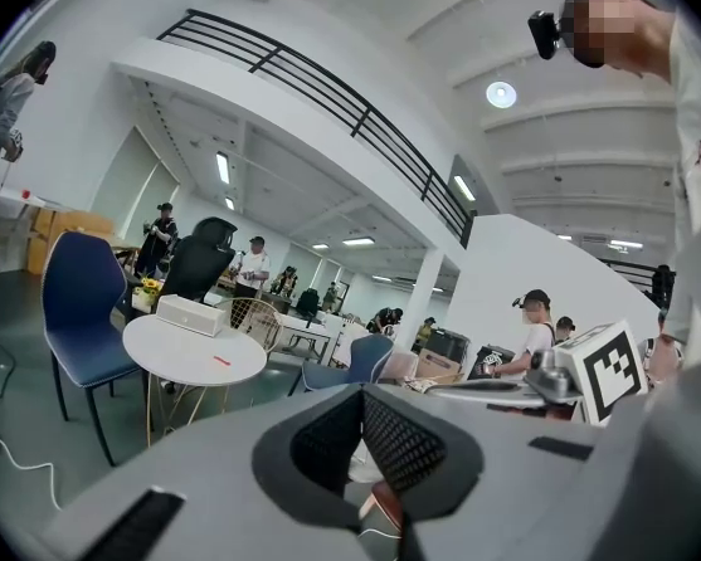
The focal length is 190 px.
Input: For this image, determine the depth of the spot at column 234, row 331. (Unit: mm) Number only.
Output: 757
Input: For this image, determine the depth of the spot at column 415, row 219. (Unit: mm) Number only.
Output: 2696
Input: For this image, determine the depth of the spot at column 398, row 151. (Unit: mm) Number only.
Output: 2615
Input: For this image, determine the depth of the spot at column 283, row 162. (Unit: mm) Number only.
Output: 2730
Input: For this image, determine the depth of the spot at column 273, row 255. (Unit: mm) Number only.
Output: 5606
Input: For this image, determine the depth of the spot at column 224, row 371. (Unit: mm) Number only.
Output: 445
